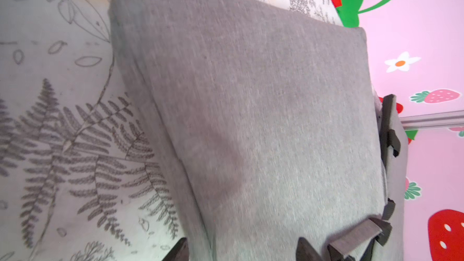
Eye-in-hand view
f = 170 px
[request] Determine the axial distance between the fingertips and the fabric @ [241, 74].
(A) 7.5 centimeters (B) 11.7 centimeters
[reply] (A) 7.5 centimeters
[request] how much left or right till im lined up with the fabric @ [241, 74]
[reply] Left 0.3 centimeters.
